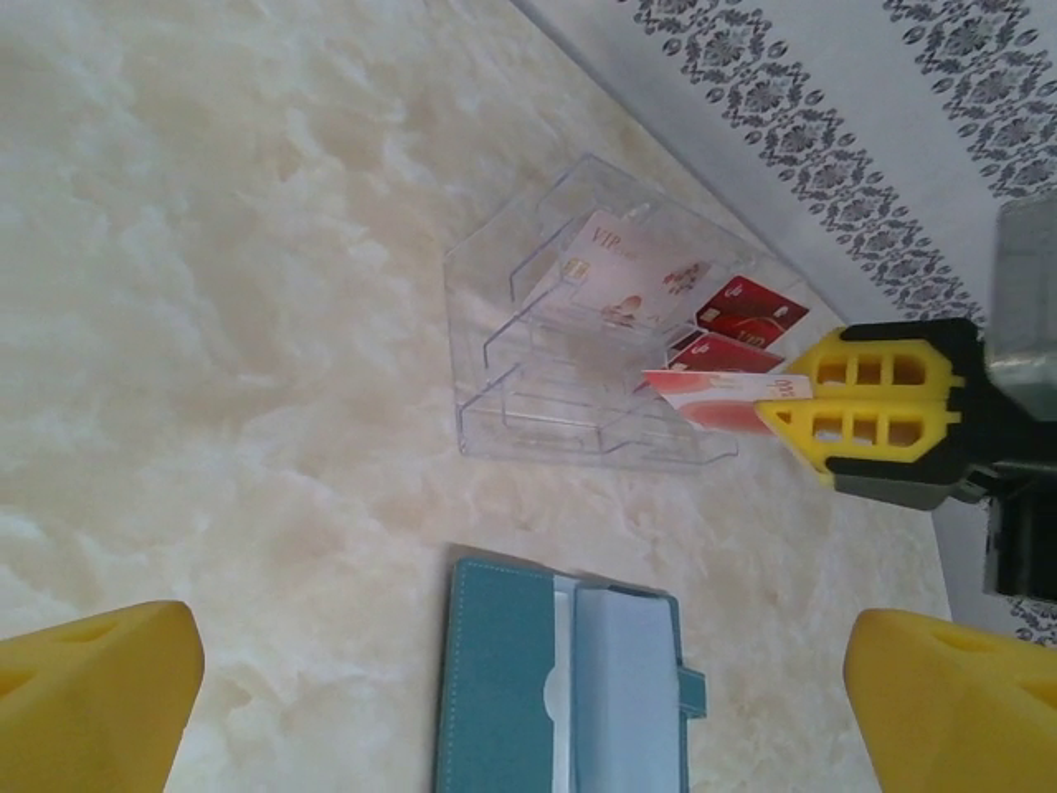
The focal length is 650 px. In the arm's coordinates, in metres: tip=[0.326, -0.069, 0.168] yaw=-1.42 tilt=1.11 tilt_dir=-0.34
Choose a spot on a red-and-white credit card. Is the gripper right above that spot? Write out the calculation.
Red-and-white credit card: at (710, 397)
Going straight down, the gripper lands at: (168, 673)
Error right in the picture ≈ 0.129 m
Error up in the picture ≈ 0.096 m
Picture right, in the arm's axes = (cos(yaw), sin(yaw)) = (cos(-1.42), sin(-1.42)) = (0.150, -0.989)
Picture up, in the arm's axes = (-sin(yaw), cos(yaw)) = (0.989, 0.150)
Move = error right * picture right + error up * picture up = 0.129 * (0.150, -0.989) + 0.096 * (0.989, 0.150) = (0.114, -0.113) m
Goal = tip + move = (0.326, -0.069) + (0.114, -0.113) = (0.440, -0.182) m
Distance to move = sqrt(0.114^2 + (-0.113)^2) = 0.161 m
Lined up (within 0.02 m)? 0.161 >= 0.02, so no
